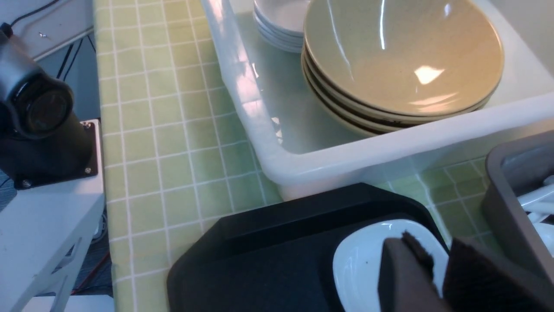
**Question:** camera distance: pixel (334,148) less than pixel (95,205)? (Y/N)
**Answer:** Y

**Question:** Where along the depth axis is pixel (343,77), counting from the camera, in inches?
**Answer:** roughly 19.0 inches

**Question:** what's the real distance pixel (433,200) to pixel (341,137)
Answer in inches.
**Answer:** roughly 5.5 inches

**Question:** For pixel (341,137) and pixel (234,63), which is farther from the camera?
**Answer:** pixel (341,137)

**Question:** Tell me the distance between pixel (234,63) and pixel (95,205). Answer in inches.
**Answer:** roughly 9.9 inches

